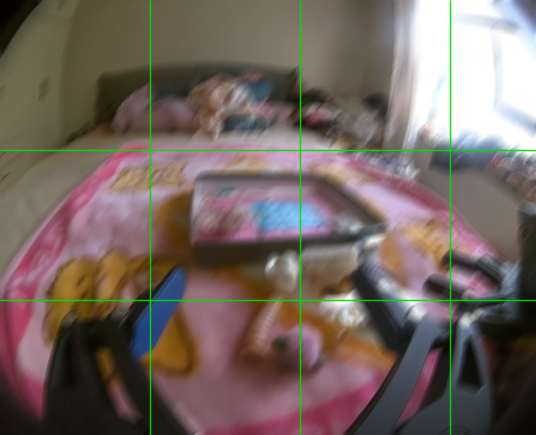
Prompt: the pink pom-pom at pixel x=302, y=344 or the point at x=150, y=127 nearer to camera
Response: the pink pom-pom at pixel x=302, y=344

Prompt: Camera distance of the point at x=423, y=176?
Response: 57.4 inches

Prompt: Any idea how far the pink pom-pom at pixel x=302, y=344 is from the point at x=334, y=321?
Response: 2.0 inches

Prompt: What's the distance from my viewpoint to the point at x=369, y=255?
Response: 11.0 inches

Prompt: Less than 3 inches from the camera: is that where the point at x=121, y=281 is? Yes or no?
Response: no

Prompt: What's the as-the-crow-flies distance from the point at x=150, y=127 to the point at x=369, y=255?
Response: 54.0 inches

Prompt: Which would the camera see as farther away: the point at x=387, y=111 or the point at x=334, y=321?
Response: the point at x=387, y=111

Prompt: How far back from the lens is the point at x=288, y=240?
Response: 9.6 inches

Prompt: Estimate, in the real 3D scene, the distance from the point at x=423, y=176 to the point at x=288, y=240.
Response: 73.9 inches

